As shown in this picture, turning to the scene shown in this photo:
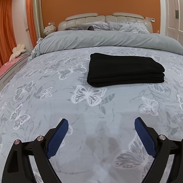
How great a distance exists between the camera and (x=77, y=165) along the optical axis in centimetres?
14.5

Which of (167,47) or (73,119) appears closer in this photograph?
(73,119)

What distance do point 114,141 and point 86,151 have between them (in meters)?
0.066

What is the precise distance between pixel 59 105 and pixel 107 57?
1.005 ft

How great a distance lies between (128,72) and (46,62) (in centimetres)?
62.0

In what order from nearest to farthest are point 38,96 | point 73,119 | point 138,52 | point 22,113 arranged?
point 73,119, point 22,113, point 38,96, point 138,52

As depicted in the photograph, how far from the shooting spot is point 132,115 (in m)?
0.220

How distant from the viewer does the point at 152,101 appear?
0.794 feet

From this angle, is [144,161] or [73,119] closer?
[144,161]

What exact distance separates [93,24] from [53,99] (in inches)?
50.57

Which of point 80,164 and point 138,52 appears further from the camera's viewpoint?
point 138,52

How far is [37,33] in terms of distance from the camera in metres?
1.435

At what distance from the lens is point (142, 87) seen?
0.300m

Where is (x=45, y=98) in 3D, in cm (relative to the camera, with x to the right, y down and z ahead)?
(-17.2, 2.4, 32.1)

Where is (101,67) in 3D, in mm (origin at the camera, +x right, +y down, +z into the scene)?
(38, -95, 355)

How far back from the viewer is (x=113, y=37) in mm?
750

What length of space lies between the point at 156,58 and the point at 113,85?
0.467 meters

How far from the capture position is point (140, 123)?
92 millimetres

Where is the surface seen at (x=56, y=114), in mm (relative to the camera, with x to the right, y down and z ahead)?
(-104, 67, 257)

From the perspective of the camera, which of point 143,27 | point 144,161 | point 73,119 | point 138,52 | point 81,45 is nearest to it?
point 144,161

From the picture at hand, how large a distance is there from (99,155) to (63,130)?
0.373 feet

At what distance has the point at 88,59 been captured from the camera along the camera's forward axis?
1.815ft

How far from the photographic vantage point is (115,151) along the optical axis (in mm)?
162
